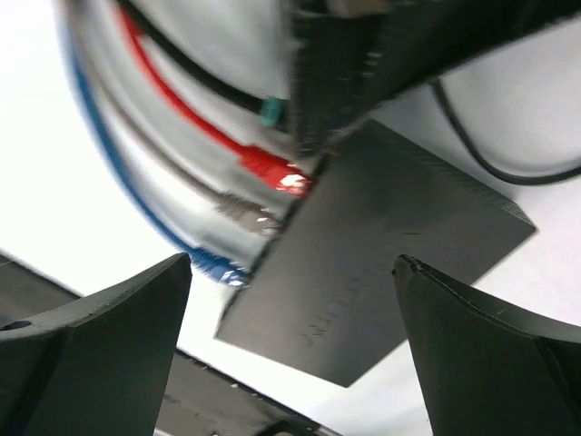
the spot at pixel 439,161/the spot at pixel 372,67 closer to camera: the spot at pixel 372,67
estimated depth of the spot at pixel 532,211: 0.188 meters
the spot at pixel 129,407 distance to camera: 0.095 meters
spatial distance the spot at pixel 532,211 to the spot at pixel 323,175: 0.119 meters
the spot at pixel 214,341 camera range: 0.271 meters
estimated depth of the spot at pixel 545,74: 0.152 meters
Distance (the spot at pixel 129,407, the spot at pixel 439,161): 0.157 meters
